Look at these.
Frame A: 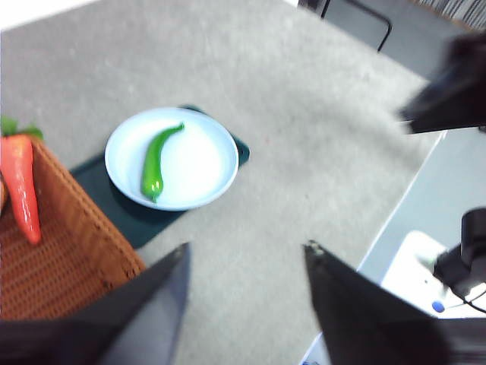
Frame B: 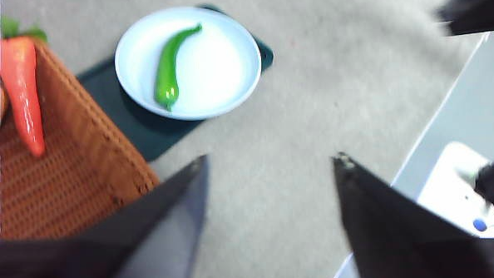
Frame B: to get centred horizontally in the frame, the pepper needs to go right.
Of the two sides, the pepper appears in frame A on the left.
